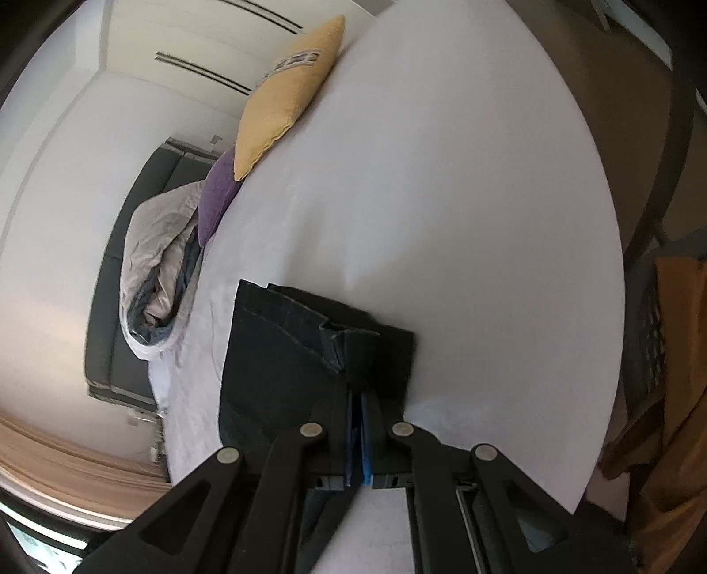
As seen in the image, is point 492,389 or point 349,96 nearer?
point 492,389

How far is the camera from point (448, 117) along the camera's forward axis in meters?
0.162

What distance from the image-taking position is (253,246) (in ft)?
1.359

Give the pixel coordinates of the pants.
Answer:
(283, 353)

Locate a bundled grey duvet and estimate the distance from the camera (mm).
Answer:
(159, 274), 936 mm

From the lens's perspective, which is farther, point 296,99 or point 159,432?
point 159,432

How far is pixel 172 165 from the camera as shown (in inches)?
63.62

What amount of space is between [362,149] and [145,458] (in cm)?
271.2

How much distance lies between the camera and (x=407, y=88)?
21.5cm

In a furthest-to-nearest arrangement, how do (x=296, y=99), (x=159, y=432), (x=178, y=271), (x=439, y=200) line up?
(x=159, y=432) > (x=178, y=271) > (x=296, y=99) > (x=439, y=200)

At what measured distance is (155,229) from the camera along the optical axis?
3.169 ft

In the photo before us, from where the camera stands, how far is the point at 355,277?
0.190m

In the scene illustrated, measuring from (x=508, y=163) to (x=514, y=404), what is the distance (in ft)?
0.407

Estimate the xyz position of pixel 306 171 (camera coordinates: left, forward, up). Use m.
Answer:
(0.063, 0.336, 0.183)

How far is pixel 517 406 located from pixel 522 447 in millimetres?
17

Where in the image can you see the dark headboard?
[115,282]

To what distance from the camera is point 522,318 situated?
0.324 feet

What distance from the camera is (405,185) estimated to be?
0.177 meters

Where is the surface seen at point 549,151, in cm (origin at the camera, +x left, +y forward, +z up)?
(-10.4, 10.0, 8.2)

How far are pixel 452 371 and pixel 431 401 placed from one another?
18mm
